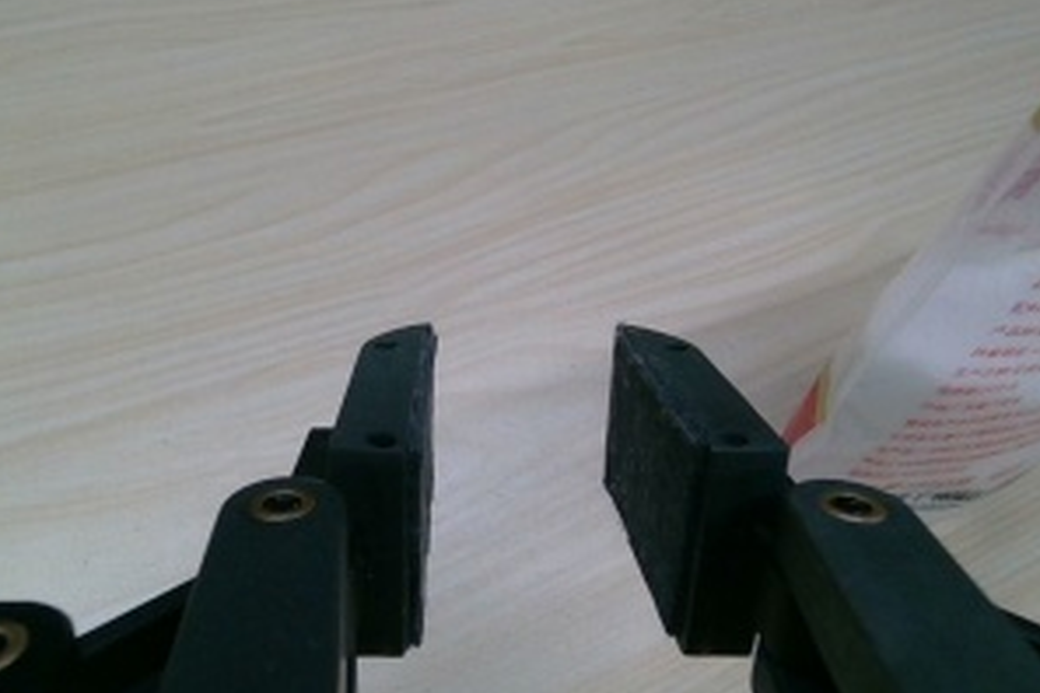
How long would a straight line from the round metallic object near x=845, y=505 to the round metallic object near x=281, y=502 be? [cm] 6.6 centimetres.
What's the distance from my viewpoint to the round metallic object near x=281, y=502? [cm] 8.9 centimetres.
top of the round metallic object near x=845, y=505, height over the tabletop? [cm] 12.1 centimetres.
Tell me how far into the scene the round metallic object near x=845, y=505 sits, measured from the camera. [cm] 8.8 centimetres.
